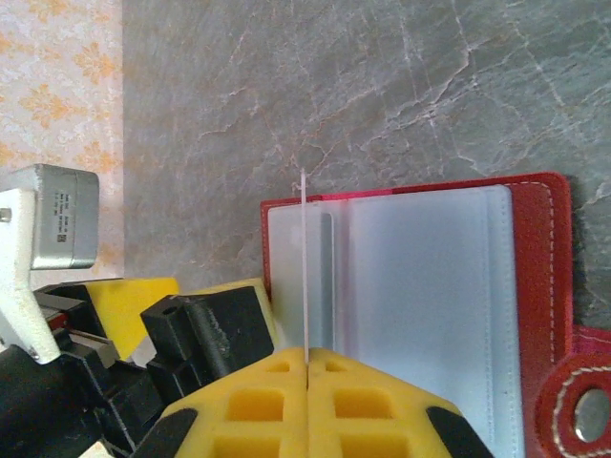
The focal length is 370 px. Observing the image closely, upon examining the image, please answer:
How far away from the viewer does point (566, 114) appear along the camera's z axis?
10.0 centimetres

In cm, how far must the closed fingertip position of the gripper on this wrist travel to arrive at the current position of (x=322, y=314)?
7.2

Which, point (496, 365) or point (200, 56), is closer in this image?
point (496, 365)

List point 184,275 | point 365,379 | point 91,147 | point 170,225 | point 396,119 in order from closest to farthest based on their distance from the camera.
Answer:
point 365,379, point 396,119, point 184,275, point 170,225, point 91,147

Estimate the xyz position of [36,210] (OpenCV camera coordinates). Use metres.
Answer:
(-0.107, -0.006, 0.145)

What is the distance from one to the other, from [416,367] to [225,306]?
0.273 feet

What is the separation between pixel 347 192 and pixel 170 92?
277mm

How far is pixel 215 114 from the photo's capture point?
281 mm

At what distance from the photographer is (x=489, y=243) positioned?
4.31 inches

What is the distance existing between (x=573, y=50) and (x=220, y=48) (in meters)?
0.236

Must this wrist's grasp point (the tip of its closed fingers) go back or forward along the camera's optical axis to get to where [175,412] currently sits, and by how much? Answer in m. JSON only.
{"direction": "back", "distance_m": 0.031}

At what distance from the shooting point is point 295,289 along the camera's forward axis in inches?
7.29

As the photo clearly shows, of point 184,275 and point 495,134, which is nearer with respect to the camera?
point 495,134

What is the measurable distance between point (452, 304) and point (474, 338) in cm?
1.2

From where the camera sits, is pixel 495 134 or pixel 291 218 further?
pixel 291 218

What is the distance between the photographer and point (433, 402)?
6.5 cm

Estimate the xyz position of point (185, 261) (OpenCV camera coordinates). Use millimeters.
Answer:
(-114, 33, 342)

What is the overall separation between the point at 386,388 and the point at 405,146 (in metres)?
0.097

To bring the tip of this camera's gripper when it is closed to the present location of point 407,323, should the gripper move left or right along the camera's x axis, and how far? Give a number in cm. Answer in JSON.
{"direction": "right", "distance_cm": 3.4}

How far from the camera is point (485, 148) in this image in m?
0.118

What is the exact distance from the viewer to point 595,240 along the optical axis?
9.5cm

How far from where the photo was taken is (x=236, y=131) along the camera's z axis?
0.254 m

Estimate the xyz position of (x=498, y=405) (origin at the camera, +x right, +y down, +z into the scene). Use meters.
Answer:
(0.056, 0.053, 0.109)

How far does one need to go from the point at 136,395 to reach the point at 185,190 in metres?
0.222

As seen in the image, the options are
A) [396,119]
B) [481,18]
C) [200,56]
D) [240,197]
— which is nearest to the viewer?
[481,18]

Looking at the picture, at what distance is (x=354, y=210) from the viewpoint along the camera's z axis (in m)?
0.152

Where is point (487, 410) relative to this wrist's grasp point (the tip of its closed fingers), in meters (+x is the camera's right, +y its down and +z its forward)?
(0.053, 0.020, 0.018)
